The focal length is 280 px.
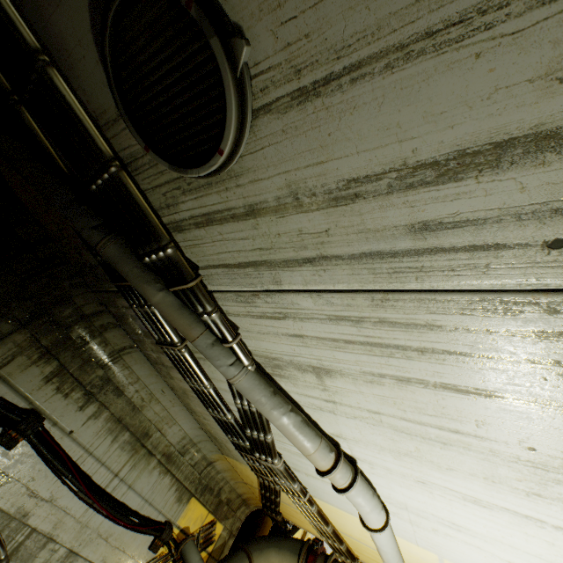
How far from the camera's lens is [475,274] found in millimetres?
1232

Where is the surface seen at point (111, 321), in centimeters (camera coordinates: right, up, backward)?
(-228, -54, -378)

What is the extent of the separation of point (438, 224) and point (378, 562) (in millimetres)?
5895

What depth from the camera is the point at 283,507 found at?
17.7 ft

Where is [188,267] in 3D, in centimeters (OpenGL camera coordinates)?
(-69, 10, -209)

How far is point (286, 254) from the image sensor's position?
168cm

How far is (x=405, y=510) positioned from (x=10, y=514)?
435cm

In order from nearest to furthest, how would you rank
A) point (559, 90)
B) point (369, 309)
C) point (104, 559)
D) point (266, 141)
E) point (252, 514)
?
point (559, 90) → point (266, 141) → point (369, 309) → point (104, 559) → point (252, 514)

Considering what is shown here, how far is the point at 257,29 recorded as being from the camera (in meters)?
1.09

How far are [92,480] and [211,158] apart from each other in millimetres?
4543

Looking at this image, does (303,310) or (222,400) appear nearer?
(303,310)

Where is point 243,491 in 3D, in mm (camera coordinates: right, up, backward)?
(-809, -4434, -5949)

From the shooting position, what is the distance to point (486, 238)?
113 centimetres

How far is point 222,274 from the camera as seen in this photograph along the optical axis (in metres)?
2.09

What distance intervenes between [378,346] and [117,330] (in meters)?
3.55

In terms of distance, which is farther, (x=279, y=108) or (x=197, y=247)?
(x=197, y=247)

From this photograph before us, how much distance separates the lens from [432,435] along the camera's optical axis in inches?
79.4

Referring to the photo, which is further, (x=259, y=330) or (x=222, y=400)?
(x=222, y=400)

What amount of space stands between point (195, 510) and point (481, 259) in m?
6.37

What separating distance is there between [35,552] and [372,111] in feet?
18.1

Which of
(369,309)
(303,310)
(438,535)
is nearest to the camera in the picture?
(369,309)

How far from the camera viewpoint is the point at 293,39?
41.4 inches

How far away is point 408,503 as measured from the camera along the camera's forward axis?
2822 millimetres
